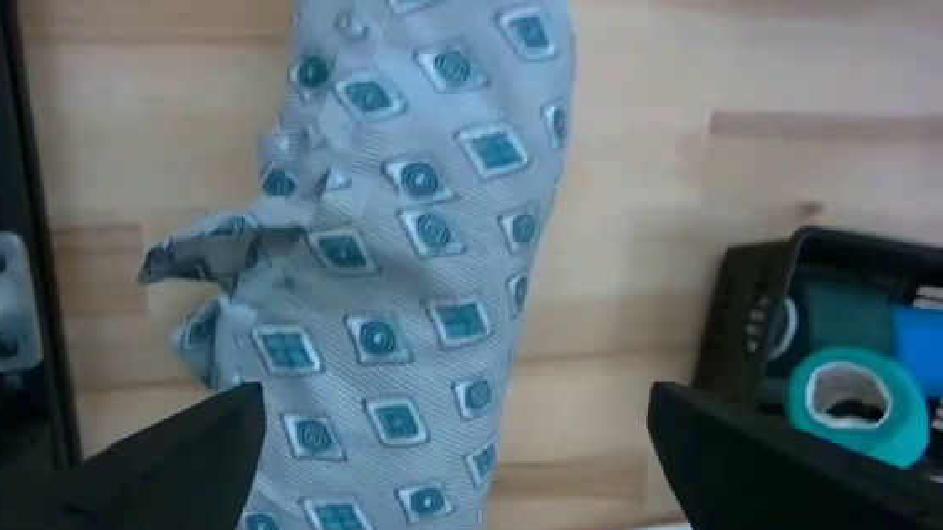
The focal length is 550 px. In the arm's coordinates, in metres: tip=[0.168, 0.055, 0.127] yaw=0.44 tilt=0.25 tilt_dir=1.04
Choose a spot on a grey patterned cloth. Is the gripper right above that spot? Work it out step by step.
Grey patterned cloth: pixel (369, 262)
Going straight down, the gripper lands at: (401, 326)
Error right in the picture ≈ -0.009 m
Error up in the picture ≈ 0.021 m
Picture right, in the arm's axes = (cos(yaw), sin(yaw)) = (cos(0.44), sin(0.44)) = (0.905, 0.426)
Picture up, in the arm's axes = (-sin(yaw), cos(yaw)) = (-0.426, 0.905)
Move = error right × picture right + error up × picture up = -0.009 × (0.905, 0.426) + 0.021 × (-0.426, 0.905) = (-0.017, 0.015) m
Goal = tip + move = (0.168, 0.055) + (-0.017, 0.015) = (0.151, 0.070) m
Length of the move = √((-0.017)² + 0.015²) = 0.023 m
Lined up (within 0.02 m)? 0.023 ≥ 0.02, so no
